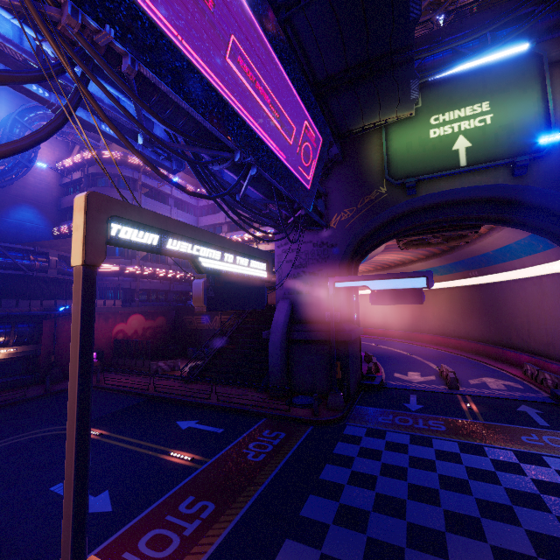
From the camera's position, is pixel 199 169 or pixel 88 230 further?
pixel 199 169

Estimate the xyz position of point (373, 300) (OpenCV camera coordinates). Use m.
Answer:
(5.02, 1.11, 15.07)

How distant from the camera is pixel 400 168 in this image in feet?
53.7

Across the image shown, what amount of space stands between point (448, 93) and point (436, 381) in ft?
61.8

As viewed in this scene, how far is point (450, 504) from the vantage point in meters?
8.15

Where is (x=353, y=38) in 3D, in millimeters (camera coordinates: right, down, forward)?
(2770, -9141, 10617)

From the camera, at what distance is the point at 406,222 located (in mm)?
18984

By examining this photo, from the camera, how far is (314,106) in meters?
12.7

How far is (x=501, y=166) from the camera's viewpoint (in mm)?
14828

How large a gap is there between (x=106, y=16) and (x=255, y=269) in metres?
5.69

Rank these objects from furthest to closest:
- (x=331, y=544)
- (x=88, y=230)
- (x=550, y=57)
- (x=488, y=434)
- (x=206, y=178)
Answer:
(x=550, y=57) > (x=488, y=434) > (x=206, y=178) > (x=331, y=544) > (x=88, y=230)

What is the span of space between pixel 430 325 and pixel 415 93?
110ft

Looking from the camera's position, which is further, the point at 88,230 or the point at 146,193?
the point at 146,193

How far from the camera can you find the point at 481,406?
51.5ft

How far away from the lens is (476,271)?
98.7ft

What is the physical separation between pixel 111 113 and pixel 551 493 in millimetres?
16672

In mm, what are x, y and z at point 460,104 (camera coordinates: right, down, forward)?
(9871, -9584, 15297)

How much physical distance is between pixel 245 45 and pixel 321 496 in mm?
13652

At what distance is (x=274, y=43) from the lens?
30.2ft

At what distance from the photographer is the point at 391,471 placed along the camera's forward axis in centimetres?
984

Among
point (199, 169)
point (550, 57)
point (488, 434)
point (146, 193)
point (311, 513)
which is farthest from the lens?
point (146, 193)

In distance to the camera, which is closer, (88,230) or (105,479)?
(88,230)

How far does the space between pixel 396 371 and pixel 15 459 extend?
24485 millimetres
